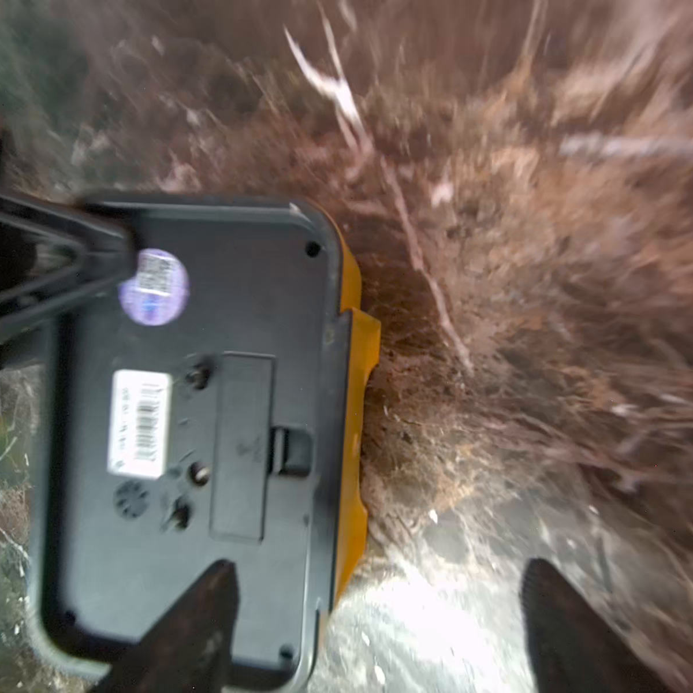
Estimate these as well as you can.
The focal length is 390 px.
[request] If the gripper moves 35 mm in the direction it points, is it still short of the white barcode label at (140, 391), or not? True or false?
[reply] True
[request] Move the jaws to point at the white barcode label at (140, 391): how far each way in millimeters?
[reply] left by 78, up by 22
